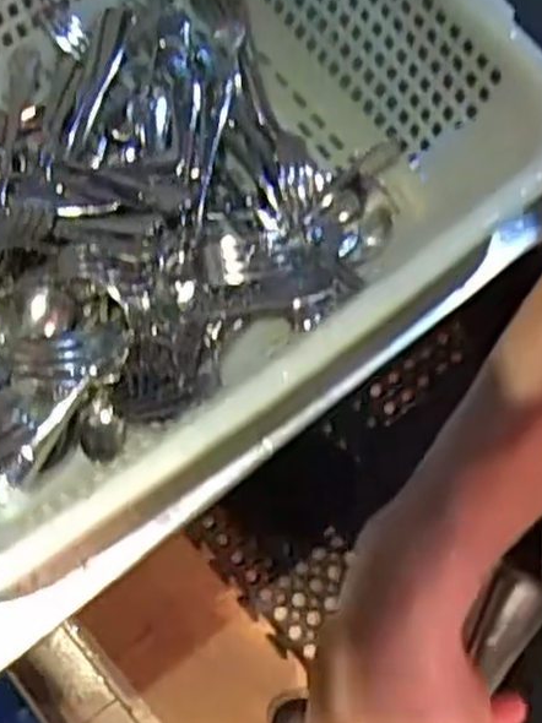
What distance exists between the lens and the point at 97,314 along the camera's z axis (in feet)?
1.91

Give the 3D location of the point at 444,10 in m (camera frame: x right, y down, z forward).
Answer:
(0.095, -0.197, 0.556)

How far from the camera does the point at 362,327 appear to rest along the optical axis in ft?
1.56

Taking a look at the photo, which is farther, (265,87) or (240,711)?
(240,711)

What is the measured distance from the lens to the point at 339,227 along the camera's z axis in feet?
1.98

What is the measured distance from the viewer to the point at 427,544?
0.33 meters

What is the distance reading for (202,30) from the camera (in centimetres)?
63.2

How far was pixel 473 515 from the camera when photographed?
0.33m

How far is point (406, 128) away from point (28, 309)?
0.876 ft

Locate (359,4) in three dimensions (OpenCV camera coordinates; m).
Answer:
(0.052, -0.218, 0.597)

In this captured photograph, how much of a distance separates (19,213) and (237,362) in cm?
16.2

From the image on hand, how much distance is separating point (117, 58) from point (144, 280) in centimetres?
16.1

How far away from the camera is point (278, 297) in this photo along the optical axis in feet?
1.83

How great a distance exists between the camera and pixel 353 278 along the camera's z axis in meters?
0.57

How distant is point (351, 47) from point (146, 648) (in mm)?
911

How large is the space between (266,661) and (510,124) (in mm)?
938

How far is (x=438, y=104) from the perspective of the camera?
59.0 cm

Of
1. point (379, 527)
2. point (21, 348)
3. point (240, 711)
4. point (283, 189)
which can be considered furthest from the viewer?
point (240, 711)

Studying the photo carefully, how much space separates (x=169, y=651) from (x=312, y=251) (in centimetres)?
86.7

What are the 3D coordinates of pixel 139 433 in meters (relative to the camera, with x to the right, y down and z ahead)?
(-0.080, 0.044, 0.545)

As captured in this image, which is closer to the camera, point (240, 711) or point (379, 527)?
point (379, 527)

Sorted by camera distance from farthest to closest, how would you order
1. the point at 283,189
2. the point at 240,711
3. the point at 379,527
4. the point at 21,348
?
the point at 240,711, the point at 283,189, the point at 21,348, the point at 379,527

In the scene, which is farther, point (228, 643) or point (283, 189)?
point (228, 643)
